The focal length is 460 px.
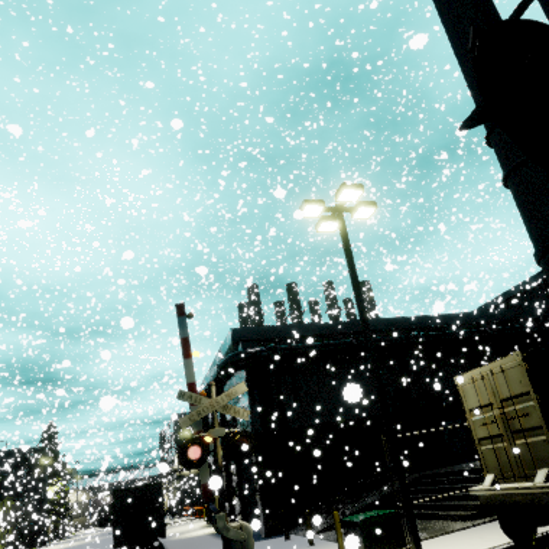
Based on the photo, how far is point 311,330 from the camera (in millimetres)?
27415

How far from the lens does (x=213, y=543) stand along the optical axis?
24632 millimetres

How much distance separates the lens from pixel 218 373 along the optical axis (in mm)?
26628

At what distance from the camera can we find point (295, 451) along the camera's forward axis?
2515 centimetres

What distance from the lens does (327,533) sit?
20.0m

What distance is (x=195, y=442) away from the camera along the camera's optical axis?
11724mm

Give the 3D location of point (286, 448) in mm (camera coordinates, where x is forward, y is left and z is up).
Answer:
(25109, -806, -9516)

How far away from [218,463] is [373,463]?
16846 millimetres

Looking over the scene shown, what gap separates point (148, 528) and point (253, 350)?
959 centimetres

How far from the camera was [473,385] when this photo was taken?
11.3 metres

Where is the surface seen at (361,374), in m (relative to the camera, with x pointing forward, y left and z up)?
(28.05, -5.52, -6.23)

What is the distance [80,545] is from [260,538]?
1534 inches

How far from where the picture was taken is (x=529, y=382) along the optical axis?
956 centimetres

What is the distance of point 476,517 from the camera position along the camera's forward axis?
52.0ft

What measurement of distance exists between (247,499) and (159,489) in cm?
891

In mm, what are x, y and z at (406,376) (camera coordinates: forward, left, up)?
(28214, -8378, -6406)

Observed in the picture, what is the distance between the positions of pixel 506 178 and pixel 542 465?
8603 millimetres
